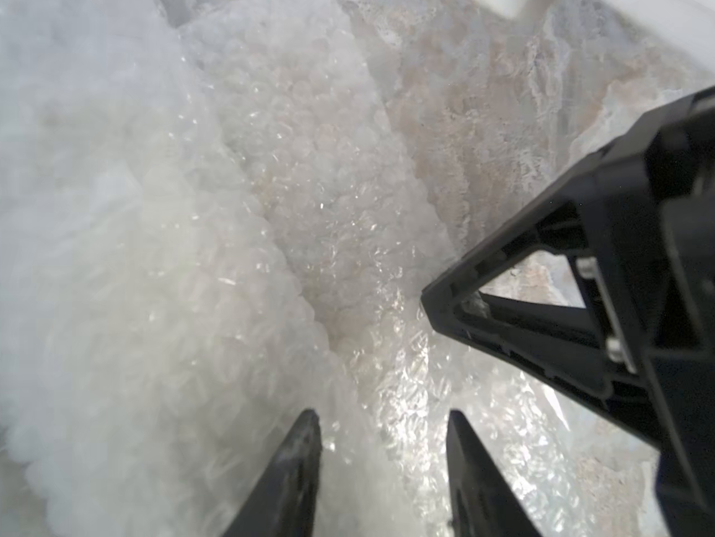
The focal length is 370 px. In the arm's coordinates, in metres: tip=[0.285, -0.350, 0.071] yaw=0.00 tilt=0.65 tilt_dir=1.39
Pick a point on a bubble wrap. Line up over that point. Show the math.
Bubble wrap: pixel (359, 231)
Going straight down, the gripper lands at: (364, 373)
Error right in the picture ≈ -0.003 m
Error up in the picture ≈ 0.052 m
Picture right, in the arm's axes = (cos(yaw), sin(yaw)) = (cos(0.00), sin(0.00)) = (1.000, 0.000)
Picture up, in the arm's axes = (-sin(yaw), cos(yaw)) = (0.000, 1.000)
Move = error right × picture right + error up × picture up = -0.003 × (1.000, 0.000) + 0.052 × (0.000, 1.000) = (-0.003, 0.052) m
Target = tip + move = (0.285, -0.350) + (-0.003, 0.052) = (0.282, -0.298) m
Length of the move = √((-0.003)² + 0.052²) = 0.052 m
Lined up already (within 0.02 m)? 0.052 ≥ 0.02, so no
